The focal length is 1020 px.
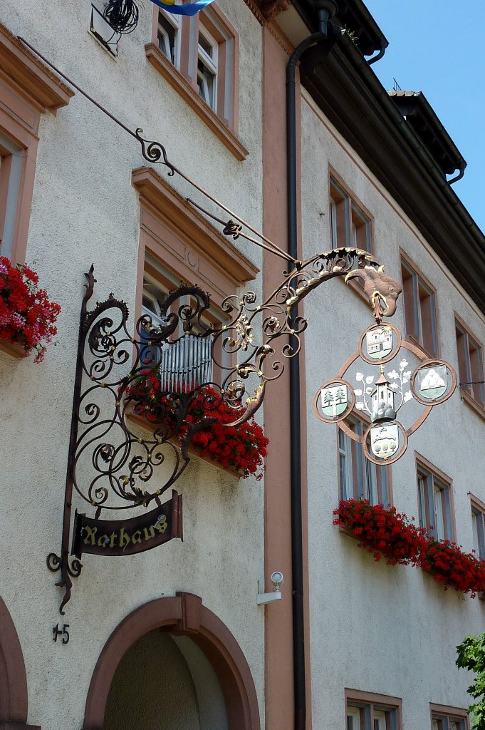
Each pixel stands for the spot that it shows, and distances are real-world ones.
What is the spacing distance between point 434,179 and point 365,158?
79.5 inches

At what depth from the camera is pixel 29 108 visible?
24.7ft

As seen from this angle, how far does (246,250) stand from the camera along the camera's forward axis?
10.5 m

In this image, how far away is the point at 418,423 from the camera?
7.31 meters

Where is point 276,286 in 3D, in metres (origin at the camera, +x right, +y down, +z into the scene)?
(0.36, -0.83, 10.80)

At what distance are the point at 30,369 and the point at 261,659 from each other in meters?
3.62

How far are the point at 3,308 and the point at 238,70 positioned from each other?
19.6ft

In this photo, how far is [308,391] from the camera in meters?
11.0

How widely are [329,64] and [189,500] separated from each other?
719 cm

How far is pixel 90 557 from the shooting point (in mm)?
7160

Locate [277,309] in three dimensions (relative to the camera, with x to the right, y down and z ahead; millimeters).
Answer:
(376, -603, 10984)

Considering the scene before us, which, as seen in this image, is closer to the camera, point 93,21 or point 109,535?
point 109,535

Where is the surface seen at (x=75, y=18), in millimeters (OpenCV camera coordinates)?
(-1384, -2860, 8430)

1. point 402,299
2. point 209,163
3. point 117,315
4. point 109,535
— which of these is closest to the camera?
point 109,535

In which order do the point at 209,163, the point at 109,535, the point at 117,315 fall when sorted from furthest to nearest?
the point at 209,163 → the point at 117,315 → the point at 109,535

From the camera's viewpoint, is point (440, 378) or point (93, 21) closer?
point (440, 378)

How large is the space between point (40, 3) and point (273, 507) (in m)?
4.91

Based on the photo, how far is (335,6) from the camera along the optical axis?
13.1m

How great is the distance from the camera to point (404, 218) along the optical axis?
15.9 m

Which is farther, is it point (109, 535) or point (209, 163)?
point (209, 163)

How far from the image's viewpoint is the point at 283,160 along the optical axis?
11812 mm

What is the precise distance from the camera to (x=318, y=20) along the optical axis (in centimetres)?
1277

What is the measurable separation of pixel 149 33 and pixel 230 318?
9.08 feet
